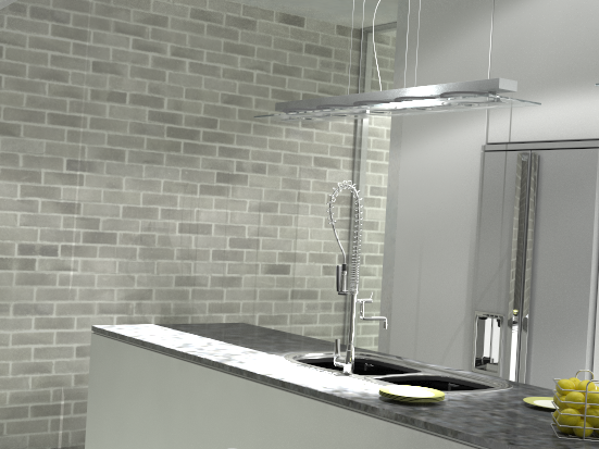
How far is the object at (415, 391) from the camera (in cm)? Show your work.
Edges: (379, 390), (444, 394)
True size ≈ 21.8 cm
Size in the image = √((444 - 379)² + (394 - 390)²) = 65 px
Focal length ≈ 960 px
Depth = focal length · true size / size in the image = 960 · 21.8 / 65 = 322.0 cm
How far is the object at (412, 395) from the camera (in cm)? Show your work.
Edges: (379, 393), (443, 398)
True size ≈ 21.5 cm
Size in the image = √((443 - 379)² + (398 - 393)²) = 64 px
Depth = focal length · true size / size in the image = 960 · 21.5 / 64 = 322.5 cm
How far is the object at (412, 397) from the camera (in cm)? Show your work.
Edges: (379, 396), (444, 398)
True size ≈ 21.3 cm
Size in the image = √((444 - 379)² + (398 - 396)²) = 65 px
Depth = focal length · true size / size in the image = 960 · 21.3 / 65 = 314.6 cm
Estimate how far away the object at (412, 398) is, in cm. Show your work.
Edges: (379, 396), (444, 398)
True size ≈ 21.4 cm
Size in the image = √((444 - 379)² + (398 - 396)²) = 65 px
Depth = focal length · true size / size in the image = 960 · 21.4 / 65 = 316.1 cm
